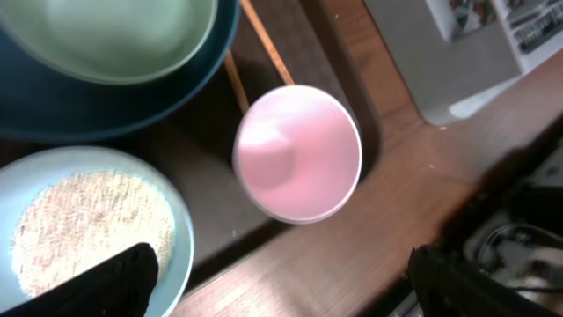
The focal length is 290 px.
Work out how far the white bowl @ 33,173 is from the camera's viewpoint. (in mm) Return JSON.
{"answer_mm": 153}
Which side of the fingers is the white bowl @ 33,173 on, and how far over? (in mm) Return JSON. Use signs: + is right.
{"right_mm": -135}
